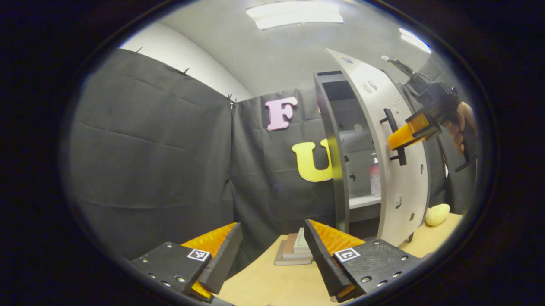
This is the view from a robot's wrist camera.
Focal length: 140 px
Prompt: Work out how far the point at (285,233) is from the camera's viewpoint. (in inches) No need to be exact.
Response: 34 inches

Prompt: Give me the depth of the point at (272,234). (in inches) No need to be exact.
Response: 35 inches

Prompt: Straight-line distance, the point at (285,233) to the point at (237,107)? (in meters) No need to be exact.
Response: 1.42 meters

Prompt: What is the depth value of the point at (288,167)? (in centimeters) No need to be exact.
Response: 100 centimeters

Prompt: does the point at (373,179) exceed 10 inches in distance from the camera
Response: yes

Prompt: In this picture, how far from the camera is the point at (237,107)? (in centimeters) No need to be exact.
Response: 137 centimeters

